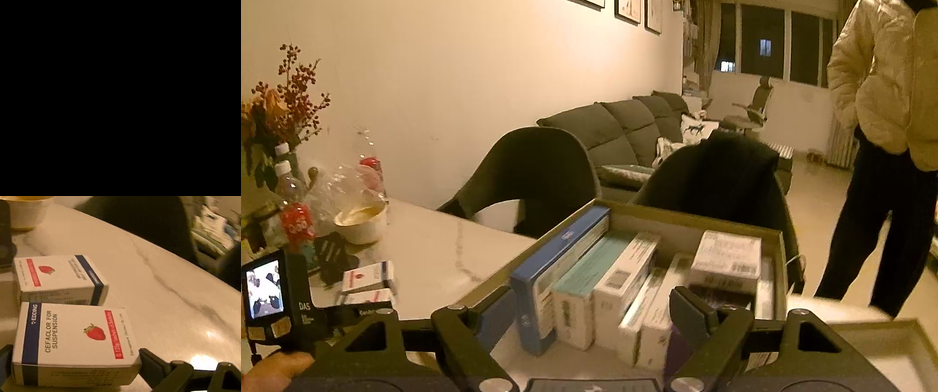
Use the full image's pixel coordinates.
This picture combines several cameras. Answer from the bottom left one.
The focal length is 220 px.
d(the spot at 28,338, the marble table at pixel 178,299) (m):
0.214
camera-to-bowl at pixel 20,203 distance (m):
0.263
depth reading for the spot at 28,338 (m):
0.120
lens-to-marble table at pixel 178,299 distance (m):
0.287
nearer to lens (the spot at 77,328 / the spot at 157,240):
spot at 77,328
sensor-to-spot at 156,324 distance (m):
0.233
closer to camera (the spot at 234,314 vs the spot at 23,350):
spot at 23,350
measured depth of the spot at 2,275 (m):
0.221
